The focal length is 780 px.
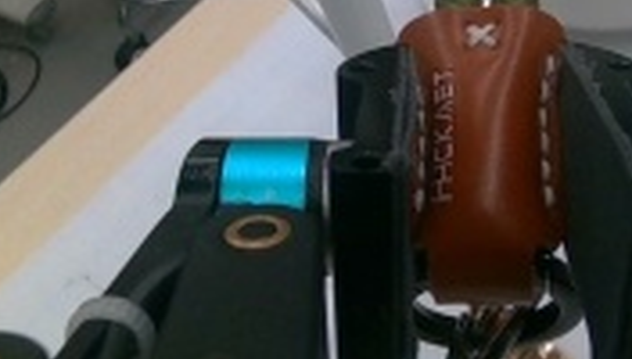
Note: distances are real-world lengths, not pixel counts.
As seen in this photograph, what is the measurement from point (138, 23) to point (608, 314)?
1.437 metres

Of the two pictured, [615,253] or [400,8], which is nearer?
[615,253]

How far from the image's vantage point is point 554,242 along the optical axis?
9.3 centimetres

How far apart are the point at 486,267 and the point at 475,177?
0.011 m

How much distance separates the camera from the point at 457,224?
0.092m

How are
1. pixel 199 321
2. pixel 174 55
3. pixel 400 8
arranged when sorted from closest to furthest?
pixel 199 321 < pixel 400 8 < pixel 174 55

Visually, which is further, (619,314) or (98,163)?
(98,163)

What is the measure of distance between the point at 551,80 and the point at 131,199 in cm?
32.2

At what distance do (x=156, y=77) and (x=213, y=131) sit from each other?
60mm

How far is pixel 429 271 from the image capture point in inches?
3.72

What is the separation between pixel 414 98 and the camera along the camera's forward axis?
0.317 feet

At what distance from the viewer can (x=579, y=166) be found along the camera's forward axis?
0.288 feet

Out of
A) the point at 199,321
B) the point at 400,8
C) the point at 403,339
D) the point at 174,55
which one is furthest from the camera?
the point at 174,55

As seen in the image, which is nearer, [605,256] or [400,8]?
[605,256]

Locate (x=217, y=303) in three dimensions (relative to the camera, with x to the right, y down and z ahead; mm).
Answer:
(-8, 10, 67)

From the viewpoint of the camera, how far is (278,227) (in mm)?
78

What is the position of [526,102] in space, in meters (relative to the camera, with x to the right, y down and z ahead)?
(0.026, -0.010, 0.095)

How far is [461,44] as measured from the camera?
9.8 centimetres

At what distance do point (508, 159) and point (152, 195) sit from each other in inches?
12.39

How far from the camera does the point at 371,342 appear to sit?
8.5cm

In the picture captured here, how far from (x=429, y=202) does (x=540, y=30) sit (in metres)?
0.027

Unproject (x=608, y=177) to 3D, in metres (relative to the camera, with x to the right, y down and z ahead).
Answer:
(0.031, 0.000, 0.079)

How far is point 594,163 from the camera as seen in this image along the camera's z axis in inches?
3.28
